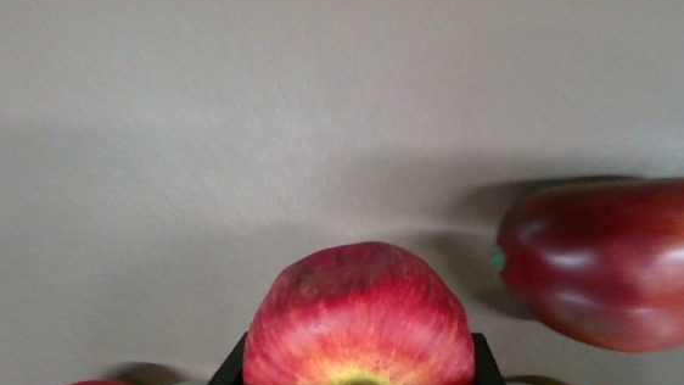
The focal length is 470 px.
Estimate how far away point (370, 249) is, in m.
0.148
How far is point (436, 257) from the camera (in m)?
0.215
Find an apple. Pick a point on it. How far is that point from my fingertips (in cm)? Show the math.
Where the fingertips would meet: pixel (363, 370), depth ~ 16.4 cm
Apple: pixel (358, 353), depth ~ 12.3 cm
Ahead = object depth - fingertip depth = 12.3 - 16.4 = -4.1 cm
Right of the fingertips ~ 0.1 cm
Down from the fingertips ~ -2.0 cm
Total distance = sqrt(ahead**2 + right**2 + down**2) = sqrt((-4.1)**2 + 0.1**2 + (-2.0)**2) = 4.6 cm
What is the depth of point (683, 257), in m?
0.156
